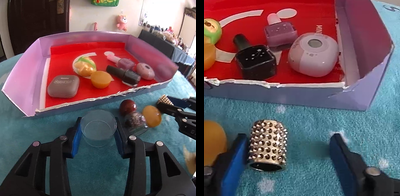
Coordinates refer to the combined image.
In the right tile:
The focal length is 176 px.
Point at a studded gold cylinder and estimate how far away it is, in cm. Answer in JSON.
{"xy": [268, 146], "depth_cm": 10.4}
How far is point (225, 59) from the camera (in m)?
0.19
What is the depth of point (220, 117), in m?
0.14
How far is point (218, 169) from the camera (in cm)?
7.6
